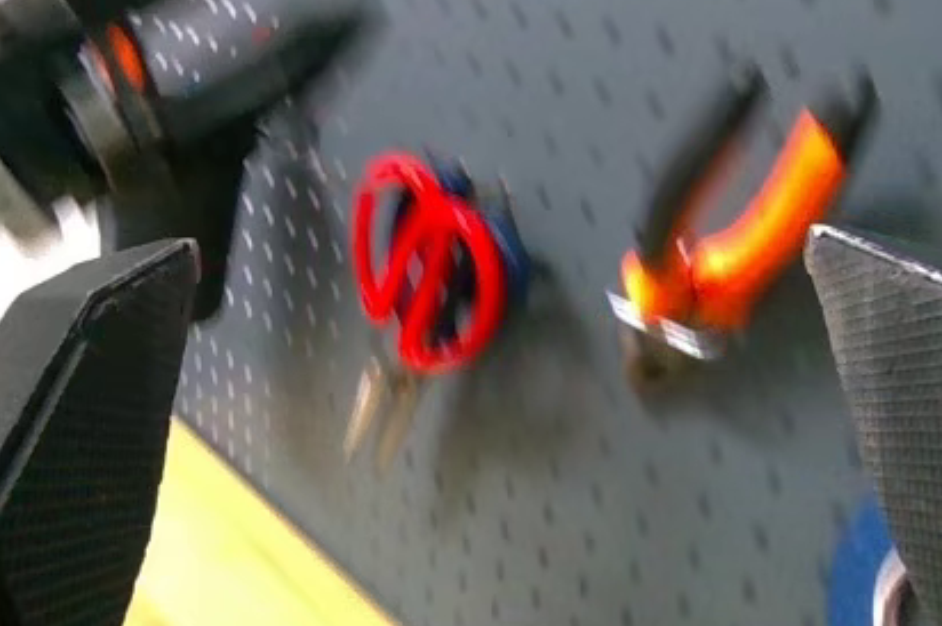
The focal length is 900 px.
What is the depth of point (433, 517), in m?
0.482
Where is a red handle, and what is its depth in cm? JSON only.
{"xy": [442, 222], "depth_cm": 35.4}
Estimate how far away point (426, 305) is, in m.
0.369
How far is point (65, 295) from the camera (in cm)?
7.8
